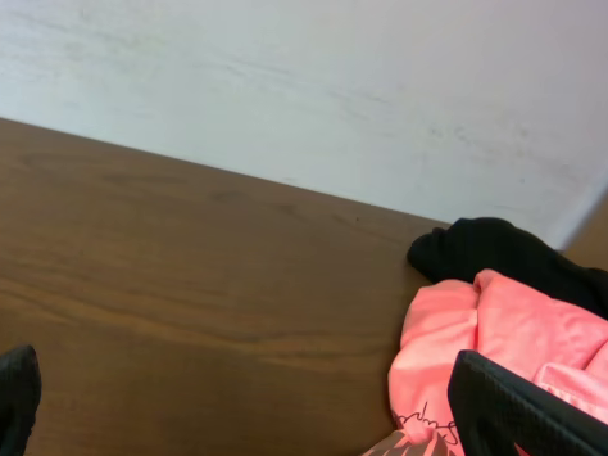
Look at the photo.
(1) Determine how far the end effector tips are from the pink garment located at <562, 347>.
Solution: 30.9 cm
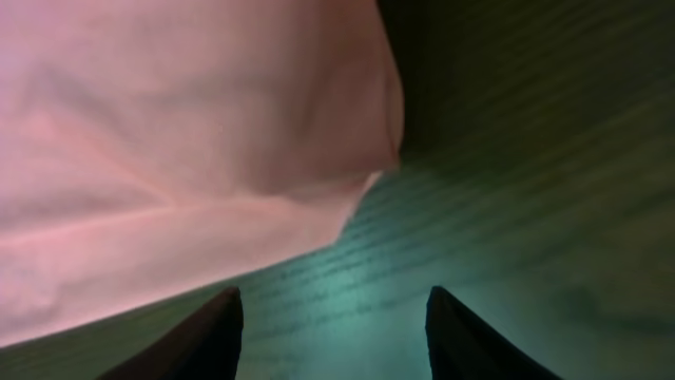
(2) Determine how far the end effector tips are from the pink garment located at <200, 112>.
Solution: 9.0 cm
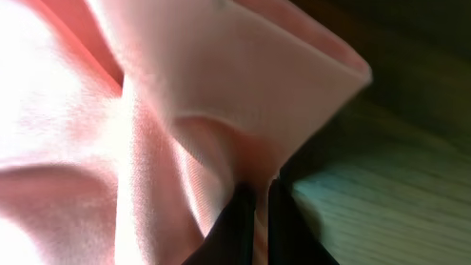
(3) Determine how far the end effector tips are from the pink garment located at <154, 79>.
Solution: 4.9 cm
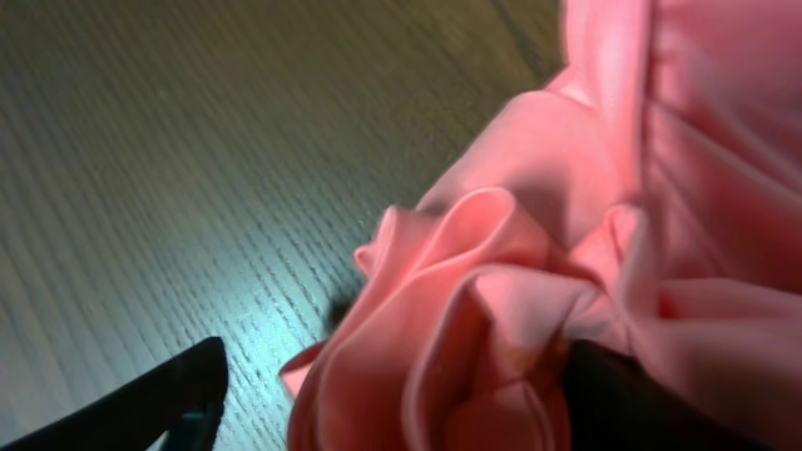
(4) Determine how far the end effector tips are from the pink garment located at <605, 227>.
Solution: 5.6 cm
